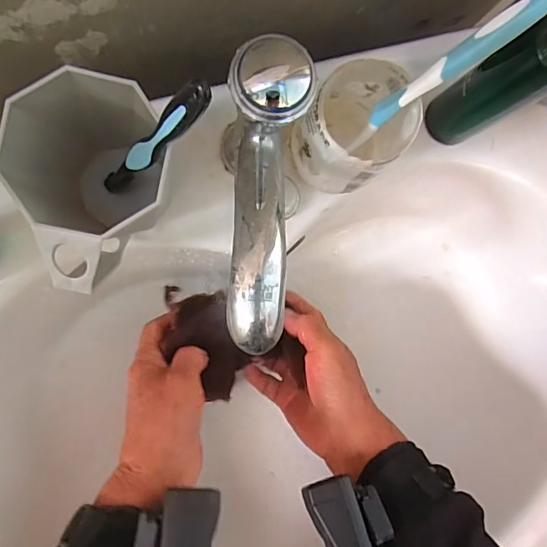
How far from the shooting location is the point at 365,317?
20.35 inches

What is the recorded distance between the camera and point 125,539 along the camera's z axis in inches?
11.03

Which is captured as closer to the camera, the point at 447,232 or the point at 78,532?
the point at 78,532

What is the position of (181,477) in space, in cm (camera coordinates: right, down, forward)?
(-6.5, 14.4, 32.8)

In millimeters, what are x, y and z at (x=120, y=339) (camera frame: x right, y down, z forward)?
(-154, 66, 471)

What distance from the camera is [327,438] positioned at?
1.230 feet

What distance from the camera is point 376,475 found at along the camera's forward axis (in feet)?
1.114

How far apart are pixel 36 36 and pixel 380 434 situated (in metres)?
0.388

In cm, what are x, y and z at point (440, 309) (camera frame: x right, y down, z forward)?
(17.8, 3.9, 49.8)

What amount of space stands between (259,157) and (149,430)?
202 mm

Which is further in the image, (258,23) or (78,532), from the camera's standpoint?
(258,23)

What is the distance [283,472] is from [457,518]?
0.654 feet

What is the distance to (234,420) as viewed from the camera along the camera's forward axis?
476 millimetres

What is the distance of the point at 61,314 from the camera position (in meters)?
0.412

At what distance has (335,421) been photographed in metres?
0.369

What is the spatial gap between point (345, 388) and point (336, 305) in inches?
6.31

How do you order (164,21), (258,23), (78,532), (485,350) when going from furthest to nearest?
(485,350)
(258,23)
(164,21)
(78,532)

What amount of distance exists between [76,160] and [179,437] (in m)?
0.204

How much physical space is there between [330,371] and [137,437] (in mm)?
154

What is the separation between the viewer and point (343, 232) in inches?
19.95

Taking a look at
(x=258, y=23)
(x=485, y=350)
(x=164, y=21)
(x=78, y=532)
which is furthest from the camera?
(x=485, y=350)

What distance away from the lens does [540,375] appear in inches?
17.08
